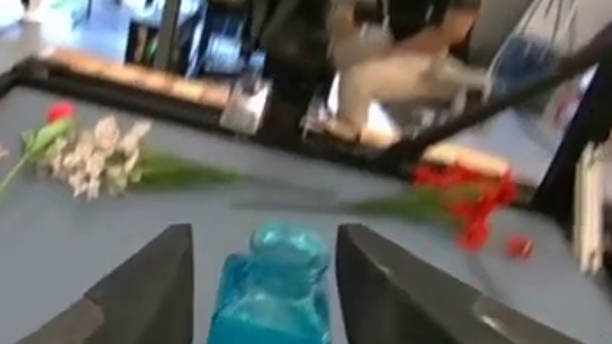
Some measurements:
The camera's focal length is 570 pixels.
The distance between the lens and the blue vase @ x=264, y=332 is 31 cm.
The depth of the spot at pixel x=345, y=250 is 10 cm.
The camera sees the spot at pixel x=317, y=185 at a depth of 69 cm.
The spot at pixel x=35, y=44 sits 337 cm from the camera.
